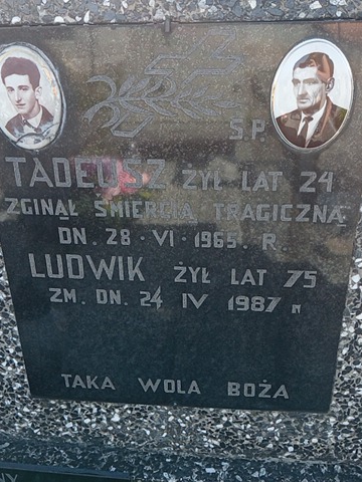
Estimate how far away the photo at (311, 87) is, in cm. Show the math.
Opposite edges: (313, 38), (313, 149)
Actual span: about 12.1 cm
Span in the image = 149 - 38 = 111 px
Focal length: about 520 px
Distance = focal length * actual span / span in the image = 520 * 12.1 / 111 = 56.7 cm
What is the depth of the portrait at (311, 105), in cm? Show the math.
Opposite edges: (311, 52), (311, 148)
Actual span: about 10.5 cm
Span in the image = 148 - 52 = 96 px
Distance = focal length * actual span / span in the image = 520 * 10.5 / 96 = 56.9 cm
